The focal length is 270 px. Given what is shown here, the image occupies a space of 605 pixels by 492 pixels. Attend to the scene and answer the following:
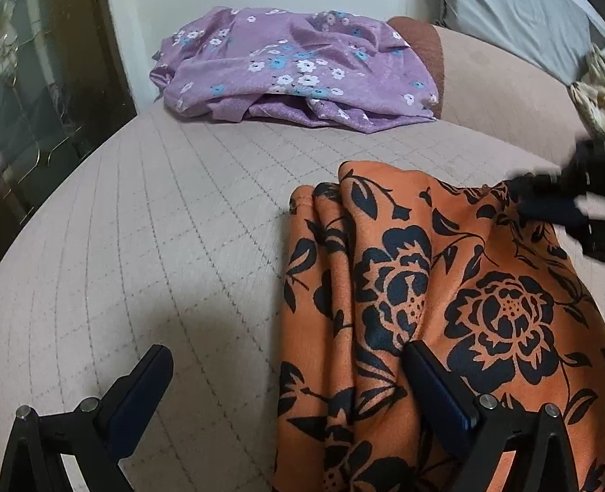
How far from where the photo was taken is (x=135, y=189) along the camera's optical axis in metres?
0.254

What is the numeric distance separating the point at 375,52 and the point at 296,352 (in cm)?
50.4

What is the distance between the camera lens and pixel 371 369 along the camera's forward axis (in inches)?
3.73

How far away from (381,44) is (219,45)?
0.332m

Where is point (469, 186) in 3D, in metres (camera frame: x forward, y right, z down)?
(0.265, 0.192, -0.072)

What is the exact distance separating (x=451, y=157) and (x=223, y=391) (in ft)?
1.205

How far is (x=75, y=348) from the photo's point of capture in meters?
0.127

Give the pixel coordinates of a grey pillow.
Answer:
(519,14)

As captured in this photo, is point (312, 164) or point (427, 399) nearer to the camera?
point (427, 399)

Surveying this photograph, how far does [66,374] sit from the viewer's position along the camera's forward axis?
0.369ft

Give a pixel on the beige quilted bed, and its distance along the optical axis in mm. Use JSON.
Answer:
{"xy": [154, 252], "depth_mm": 189}

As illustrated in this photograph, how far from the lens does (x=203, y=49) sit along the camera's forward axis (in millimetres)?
477

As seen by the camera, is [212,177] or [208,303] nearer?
[208,303]

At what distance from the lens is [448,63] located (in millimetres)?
393

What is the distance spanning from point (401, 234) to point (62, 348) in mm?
232

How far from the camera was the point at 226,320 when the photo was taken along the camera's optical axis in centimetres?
15.1

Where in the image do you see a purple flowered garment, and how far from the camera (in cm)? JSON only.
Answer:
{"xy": [295, 72], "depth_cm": 31.2}

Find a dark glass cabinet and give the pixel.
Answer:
[0, 120]

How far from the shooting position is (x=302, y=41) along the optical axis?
390 mm

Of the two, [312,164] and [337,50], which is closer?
[312,164]

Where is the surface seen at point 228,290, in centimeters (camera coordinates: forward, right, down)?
(16.6, -4.7, 2.8)
